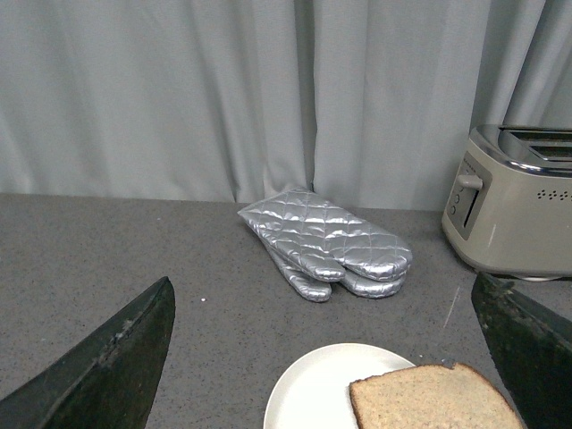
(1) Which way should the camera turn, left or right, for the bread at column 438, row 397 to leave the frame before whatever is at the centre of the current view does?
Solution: left
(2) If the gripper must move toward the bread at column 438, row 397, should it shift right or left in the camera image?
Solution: right
